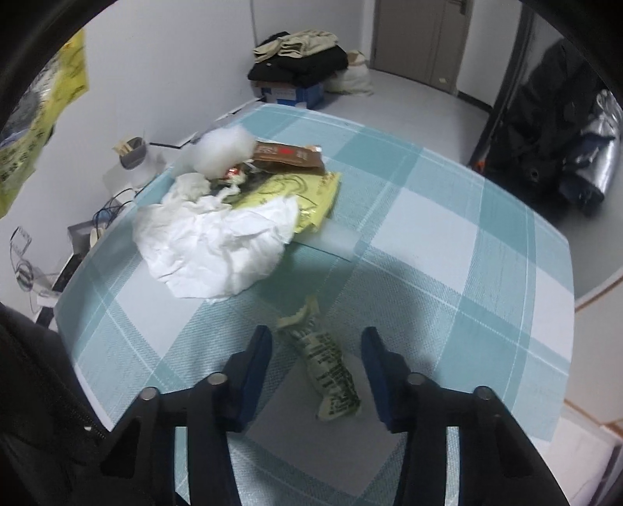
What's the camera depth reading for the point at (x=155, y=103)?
60 cm
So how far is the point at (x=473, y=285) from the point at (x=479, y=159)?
86 cm
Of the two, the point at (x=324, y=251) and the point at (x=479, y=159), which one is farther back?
The point at (x=479, y=159)
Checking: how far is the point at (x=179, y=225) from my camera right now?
13 cm
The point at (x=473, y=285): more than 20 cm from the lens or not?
No
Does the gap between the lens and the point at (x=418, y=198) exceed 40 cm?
No
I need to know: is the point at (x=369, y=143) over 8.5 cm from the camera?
Yes
